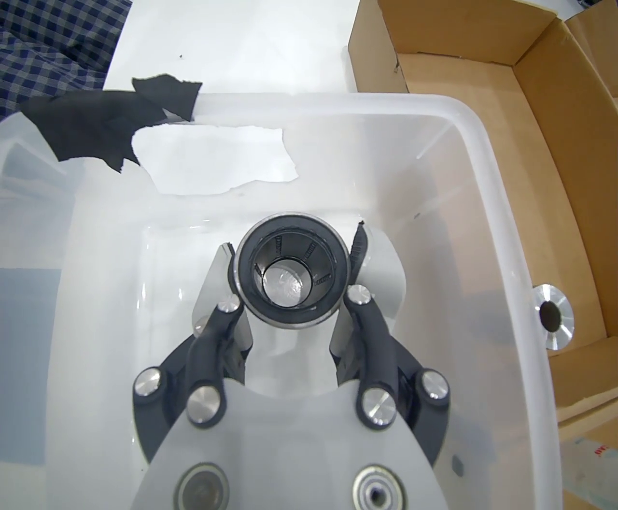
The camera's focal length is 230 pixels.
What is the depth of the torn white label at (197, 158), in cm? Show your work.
True size: about 7.0 cm
Opposite edges: (139, 160), (290, 157)
Size in the image = sqrt((290 - 139)^2 + (160 - 157)^2) = 151 px
Distance = focal length * true size / size in the image = 230 * 7.0 / 151 = 10.7 cm
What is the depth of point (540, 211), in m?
0.199
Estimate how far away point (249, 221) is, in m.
0.171
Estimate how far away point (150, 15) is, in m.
0.219
